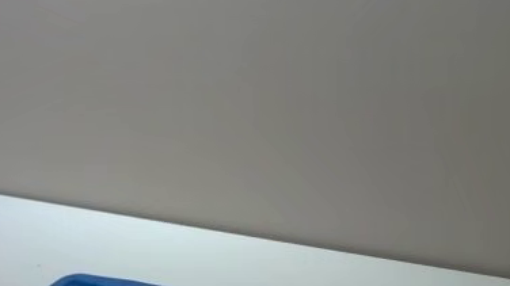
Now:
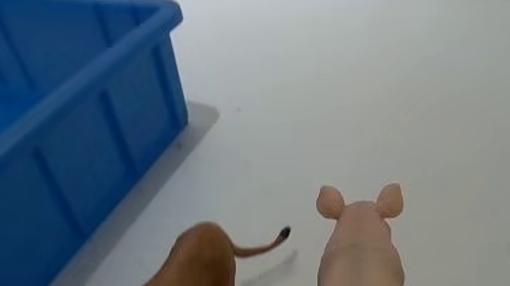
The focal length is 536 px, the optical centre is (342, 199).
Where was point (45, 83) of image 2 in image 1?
out of view
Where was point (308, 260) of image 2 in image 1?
out of view
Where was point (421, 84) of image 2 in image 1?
out of view
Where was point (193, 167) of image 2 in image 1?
out of view
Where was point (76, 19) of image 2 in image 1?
out of view
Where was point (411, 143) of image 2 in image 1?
out of view
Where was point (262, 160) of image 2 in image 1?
out of view
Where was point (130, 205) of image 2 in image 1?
out of view
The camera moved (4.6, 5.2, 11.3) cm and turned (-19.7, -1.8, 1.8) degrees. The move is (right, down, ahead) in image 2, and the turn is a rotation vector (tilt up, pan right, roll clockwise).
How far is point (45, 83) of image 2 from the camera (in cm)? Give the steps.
Same point in image 1: out of view, so can't triangulate
Depth ≈ 34.4 cm
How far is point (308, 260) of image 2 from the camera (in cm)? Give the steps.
Same point in image 1: out of view, so can't triangulate
Depth ≈ 24.7 cm
